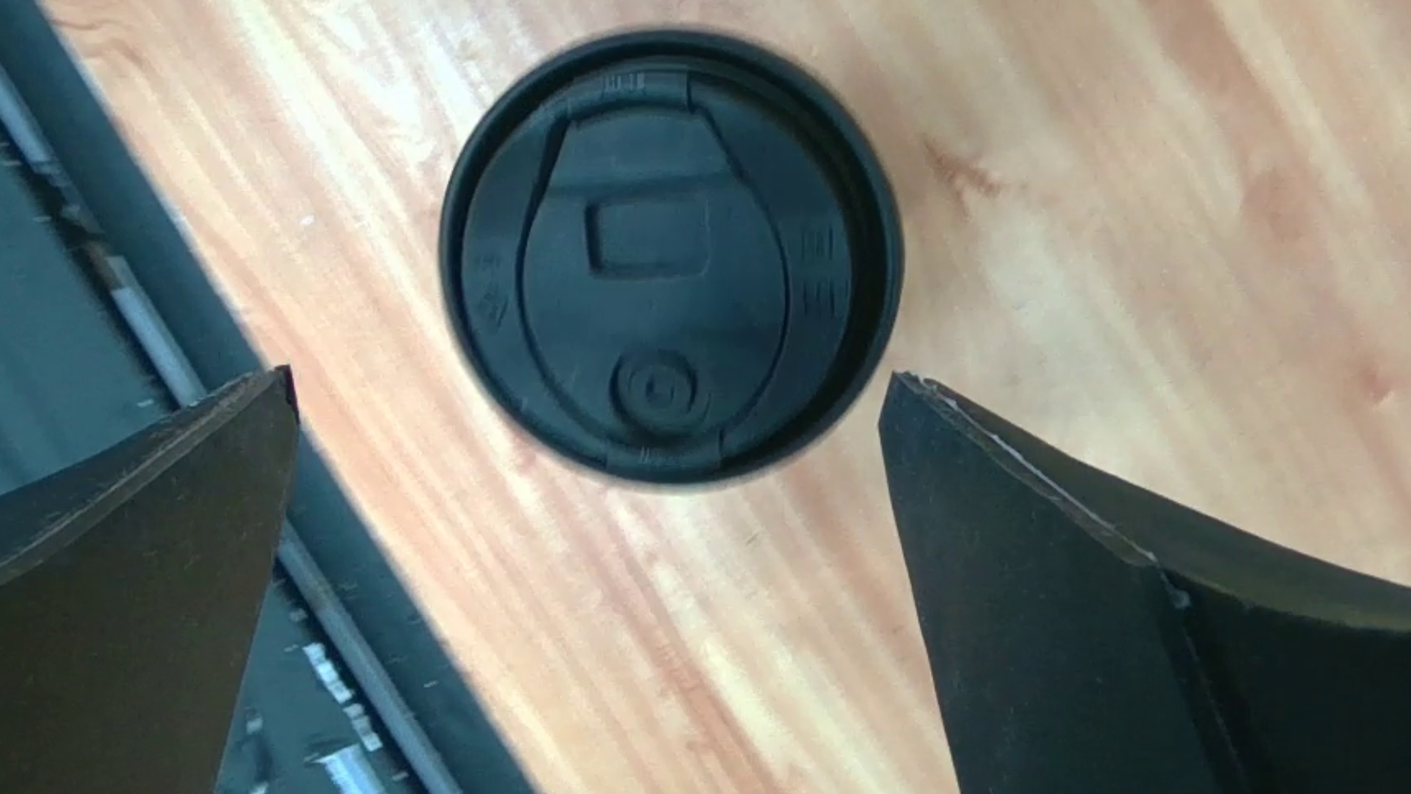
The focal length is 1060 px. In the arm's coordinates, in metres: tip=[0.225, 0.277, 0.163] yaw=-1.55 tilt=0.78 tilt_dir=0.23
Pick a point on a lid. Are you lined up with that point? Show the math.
Lid: pixel (674, 257)
Spot straight below the gripper: (635, 346)
Offset right in the picture ~ 0.007 m
Offset up in the picture ~ 0.017 m
Picture right, in the arm's axes = (cos(yaw), sin(yaw)) = (cos(-1.55), sin(-1.55)) = (0.021, -1.000)
Picture up, in the arm's axes = (-sin(yaw), cos(yaw)) = (1.000, 0.021)
Move = offset right * picture right + offset up * picture up = 0.007 * (0.021, -1.000) + 0.017 * (1.000, 0.021) = (0.017, -0.007) m
Goal = tip + move = (0.225, 0.277) + (0.017, -0.007) = (0.242, 0.270) m
Length of the move = sqrt(0.017**2 + (-0.007)**2) = 0.018 m
Lined up (within 0.02 m)? 0.018 < 0.02, so yes
